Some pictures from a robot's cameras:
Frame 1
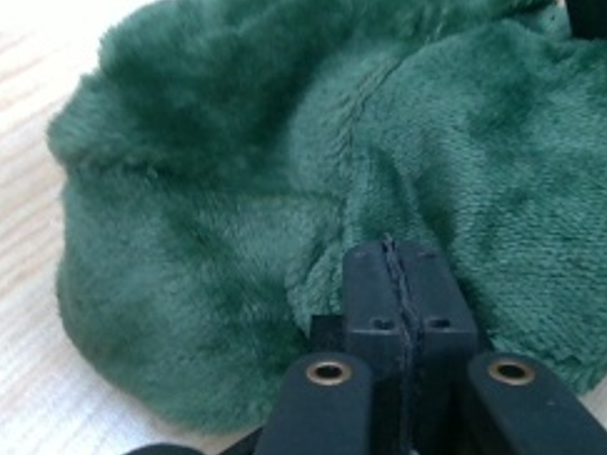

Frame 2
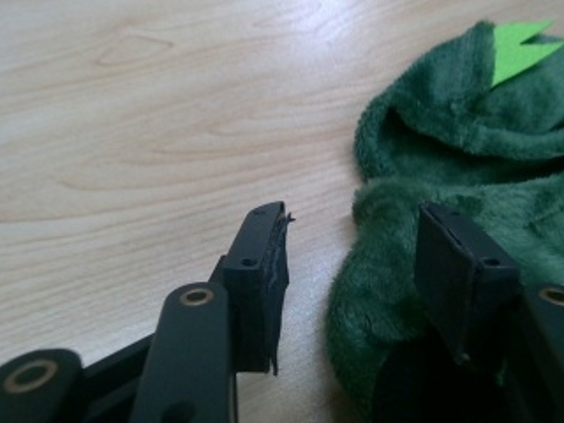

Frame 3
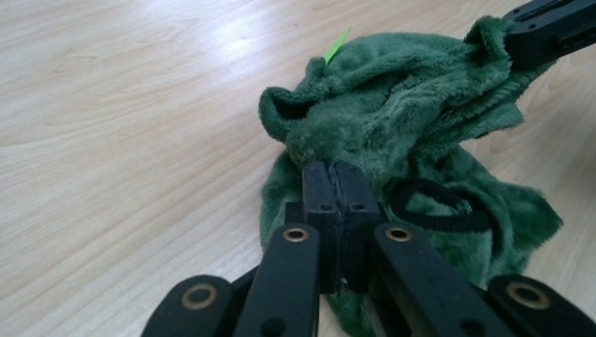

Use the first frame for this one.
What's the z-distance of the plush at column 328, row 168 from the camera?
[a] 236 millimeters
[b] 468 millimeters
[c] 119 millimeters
c
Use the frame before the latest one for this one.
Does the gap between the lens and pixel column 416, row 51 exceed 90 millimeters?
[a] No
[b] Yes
b
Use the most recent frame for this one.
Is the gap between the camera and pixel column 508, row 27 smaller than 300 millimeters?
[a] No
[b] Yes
b
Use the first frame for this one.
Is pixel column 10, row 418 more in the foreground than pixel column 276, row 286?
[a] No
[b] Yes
a
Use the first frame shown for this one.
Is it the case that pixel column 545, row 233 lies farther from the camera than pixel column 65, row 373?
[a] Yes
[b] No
b
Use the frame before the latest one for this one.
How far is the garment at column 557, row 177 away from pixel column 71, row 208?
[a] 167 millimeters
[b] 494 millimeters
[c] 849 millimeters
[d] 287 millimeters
a
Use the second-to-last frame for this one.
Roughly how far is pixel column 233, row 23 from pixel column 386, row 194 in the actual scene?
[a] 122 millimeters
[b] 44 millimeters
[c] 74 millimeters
a
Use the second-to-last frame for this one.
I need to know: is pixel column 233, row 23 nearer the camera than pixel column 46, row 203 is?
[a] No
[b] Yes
a
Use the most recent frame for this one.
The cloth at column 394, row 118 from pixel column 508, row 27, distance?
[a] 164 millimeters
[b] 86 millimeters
b
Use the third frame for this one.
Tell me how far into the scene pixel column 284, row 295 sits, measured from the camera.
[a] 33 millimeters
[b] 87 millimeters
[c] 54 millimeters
c
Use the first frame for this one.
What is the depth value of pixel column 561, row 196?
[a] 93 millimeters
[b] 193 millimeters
a
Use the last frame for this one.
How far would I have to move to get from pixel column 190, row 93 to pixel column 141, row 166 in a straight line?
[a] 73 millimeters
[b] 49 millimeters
a
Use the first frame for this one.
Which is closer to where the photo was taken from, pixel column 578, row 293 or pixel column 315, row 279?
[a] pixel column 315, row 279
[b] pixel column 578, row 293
b
